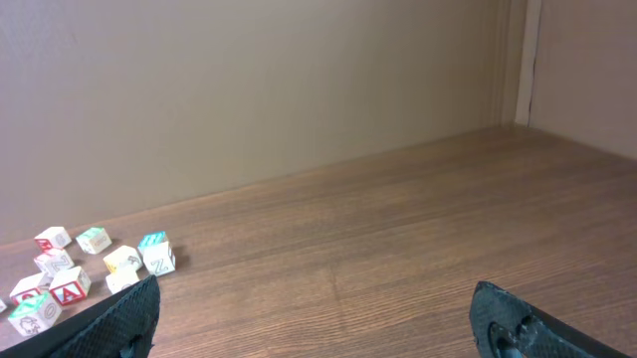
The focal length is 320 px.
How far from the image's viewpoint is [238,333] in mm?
317

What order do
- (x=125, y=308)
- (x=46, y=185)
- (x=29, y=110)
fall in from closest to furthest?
(x=125, y=308), (x=29, y=110), (x=46, y=185)

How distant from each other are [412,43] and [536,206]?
1.182ft

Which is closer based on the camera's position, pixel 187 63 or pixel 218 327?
pixel 218 327

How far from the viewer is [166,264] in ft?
1.367

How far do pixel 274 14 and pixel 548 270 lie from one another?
521 millimetres

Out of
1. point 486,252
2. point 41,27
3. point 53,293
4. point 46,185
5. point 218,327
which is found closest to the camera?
point 218,327

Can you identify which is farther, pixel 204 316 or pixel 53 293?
pixel 53 293

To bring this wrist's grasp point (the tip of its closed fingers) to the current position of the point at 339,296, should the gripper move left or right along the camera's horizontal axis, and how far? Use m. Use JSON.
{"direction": "right", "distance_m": 0.026}

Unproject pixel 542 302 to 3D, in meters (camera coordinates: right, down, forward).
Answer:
(0.207, 0.114, 0.290)

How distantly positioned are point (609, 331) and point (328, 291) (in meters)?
0.239

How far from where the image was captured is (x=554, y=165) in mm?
502

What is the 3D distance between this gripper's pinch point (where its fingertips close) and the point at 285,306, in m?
0.265

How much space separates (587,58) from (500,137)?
0.188 metres

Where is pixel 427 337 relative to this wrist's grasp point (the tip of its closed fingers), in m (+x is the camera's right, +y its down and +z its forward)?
(0.098, 0.104, 0.184)

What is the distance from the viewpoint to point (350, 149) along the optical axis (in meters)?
0.656

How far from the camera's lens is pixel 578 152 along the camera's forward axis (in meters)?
0.529

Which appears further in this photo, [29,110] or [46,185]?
[46,185]

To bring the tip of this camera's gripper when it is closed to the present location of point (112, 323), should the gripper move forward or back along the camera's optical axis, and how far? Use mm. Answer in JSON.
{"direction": "back", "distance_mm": 22}

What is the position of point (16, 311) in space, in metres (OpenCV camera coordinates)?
(-0.335, 0.150, 0.359)

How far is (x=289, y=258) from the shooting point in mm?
408

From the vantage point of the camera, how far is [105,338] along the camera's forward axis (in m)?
0.071

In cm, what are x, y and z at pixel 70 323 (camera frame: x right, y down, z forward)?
(-5.1, 3.0, 6.6)

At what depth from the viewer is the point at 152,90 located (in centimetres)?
53.9

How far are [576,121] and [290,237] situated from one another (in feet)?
1.899

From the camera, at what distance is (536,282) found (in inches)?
12.27

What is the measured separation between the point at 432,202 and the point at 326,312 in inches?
9.34
